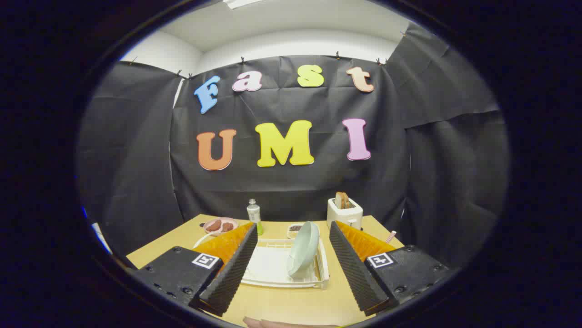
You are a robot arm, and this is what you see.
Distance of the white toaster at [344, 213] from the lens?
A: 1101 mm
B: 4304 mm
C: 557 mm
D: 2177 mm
C
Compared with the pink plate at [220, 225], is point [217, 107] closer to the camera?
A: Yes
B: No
B
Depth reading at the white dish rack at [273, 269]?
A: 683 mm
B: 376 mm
B
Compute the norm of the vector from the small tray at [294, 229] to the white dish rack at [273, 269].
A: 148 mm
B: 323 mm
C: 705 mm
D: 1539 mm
B
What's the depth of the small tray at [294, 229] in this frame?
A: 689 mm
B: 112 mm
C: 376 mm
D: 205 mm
A
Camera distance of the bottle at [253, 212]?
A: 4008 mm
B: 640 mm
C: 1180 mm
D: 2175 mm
B
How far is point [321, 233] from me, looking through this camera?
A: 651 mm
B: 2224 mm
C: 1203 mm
A
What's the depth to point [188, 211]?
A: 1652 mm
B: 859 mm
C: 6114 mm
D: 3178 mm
B
